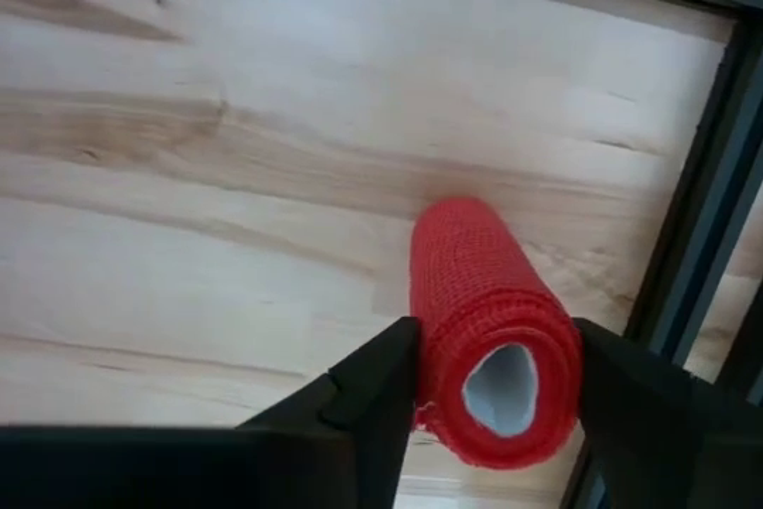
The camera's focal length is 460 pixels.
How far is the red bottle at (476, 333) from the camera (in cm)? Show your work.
Real size ≈ 3.2 cm
Endpoints: (421, 336), (576, 329)
Apparent size = √((576 - 421)² + (336 - 329)²) = 155 px
Depth = focal length × real size / apparent size = 460 × 3.2 / 155 = 9.5 cm
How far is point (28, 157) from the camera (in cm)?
16.1
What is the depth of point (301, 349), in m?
0.20
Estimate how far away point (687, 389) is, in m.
0.07
